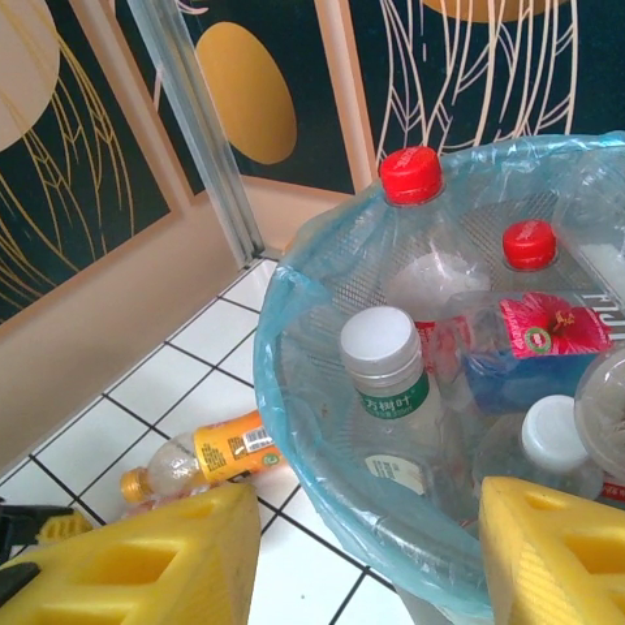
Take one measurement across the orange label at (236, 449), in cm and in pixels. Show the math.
Physical span ≈ 5.0 cm
Edges: (228, 422), (244, 474)
Span in pixels = √((244 − 228)² + (474 − 422)²) = 54 px
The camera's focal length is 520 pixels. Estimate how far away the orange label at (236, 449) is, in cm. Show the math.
Depth = focal length × physical span / span in pixels = 520 × 5.0 / 54 = 48.1 cm
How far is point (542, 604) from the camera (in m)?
0.064
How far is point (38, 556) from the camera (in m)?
0.066
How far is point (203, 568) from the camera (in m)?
0.065
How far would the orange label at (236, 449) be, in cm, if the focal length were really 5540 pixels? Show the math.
Depth = focal length × physical span / span in pixels = 5540 × 5.0 / 54 = 513.0 cm
